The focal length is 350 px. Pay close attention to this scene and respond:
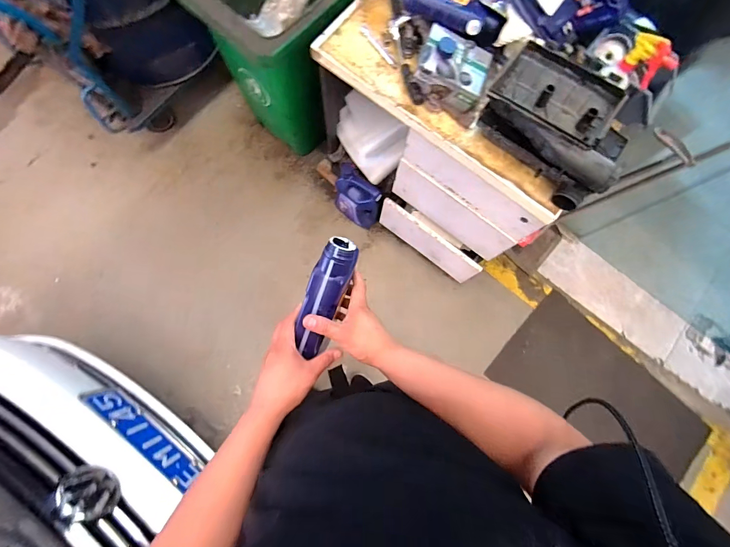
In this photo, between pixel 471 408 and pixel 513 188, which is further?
pixel 513 188

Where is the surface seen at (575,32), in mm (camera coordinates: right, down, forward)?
(584, -669, 965)

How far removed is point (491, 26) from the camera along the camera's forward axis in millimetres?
877

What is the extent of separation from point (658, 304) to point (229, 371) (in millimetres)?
2172

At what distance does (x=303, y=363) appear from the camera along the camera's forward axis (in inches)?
21.64

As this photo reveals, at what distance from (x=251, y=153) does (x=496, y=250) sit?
1.359 m

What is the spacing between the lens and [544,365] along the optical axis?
1.743 m

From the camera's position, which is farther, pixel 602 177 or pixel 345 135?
pixel 345 135

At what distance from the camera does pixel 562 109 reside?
84.9cm

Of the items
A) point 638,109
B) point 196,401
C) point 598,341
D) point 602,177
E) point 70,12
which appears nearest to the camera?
point 602,177

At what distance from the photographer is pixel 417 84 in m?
0.913

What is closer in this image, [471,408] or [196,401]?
[471,408]

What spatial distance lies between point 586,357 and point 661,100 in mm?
1251

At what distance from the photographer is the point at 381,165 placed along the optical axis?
1.493m

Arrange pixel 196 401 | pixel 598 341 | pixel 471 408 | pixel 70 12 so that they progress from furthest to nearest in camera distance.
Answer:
pixel 598 341, pixel 196 401, pixel 70 12, pixel 471 408

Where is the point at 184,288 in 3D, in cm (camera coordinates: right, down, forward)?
(-90.7, 7.5, 174.7)

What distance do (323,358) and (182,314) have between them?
141.1cm

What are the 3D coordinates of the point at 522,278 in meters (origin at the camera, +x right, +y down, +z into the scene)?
(0.813, 0.024, 1.794)

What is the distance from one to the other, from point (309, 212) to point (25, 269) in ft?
4.685

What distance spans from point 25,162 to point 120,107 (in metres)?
0.748

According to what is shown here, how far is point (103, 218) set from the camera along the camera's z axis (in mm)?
1811

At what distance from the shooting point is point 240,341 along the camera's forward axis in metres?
1.626

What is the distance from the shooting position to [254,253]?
5.677 ft
